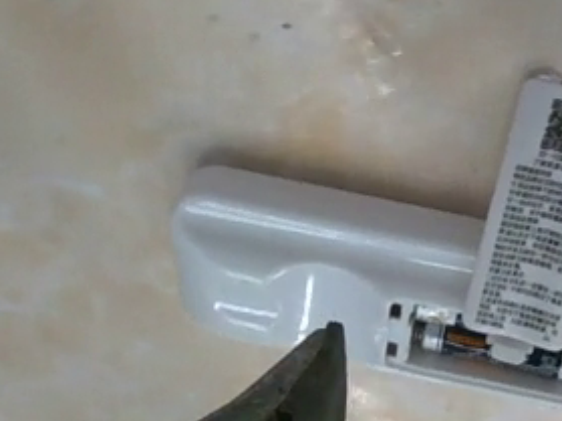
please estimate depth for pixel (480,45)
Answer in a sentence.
The range from the camera to pixel (480,45) is 17.1 cm.
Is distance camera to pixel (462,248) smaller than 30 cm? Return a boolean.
true
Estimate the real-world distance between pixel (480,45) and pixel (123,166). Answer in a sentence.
A straight line from pixel (480,45) to pixel (123,166) would be 9.7 cm long.
